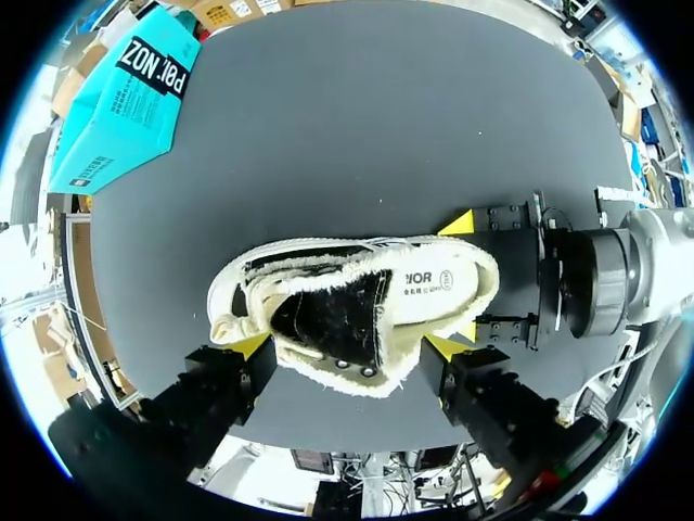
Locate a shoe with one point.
(358, 299)
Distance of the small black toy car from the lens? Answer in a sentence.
The camera can't see the small black toy car from here.
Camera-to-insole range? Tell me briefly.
17.8 cm, roughly.
